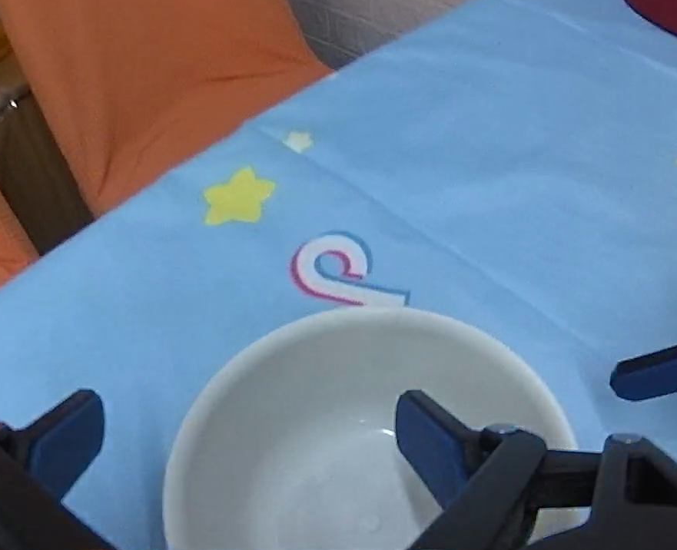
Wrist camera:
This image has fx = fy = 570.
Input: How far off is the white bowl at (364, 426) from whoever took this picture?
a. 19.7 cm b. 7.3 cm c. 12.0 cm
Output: a
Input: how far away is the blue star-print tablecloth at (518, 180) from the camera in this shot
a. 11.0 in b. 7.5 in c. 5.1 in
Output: a
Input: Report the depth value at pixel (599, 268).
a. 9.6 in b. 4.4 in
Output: a
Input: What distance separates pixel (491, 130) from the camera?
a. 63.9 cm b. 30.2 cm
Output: b
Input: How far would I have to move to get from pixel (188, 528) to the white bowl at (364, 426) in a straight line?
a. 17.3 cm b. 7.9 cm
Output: b
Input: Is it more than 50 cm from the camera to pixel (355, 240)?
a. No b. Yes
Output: a
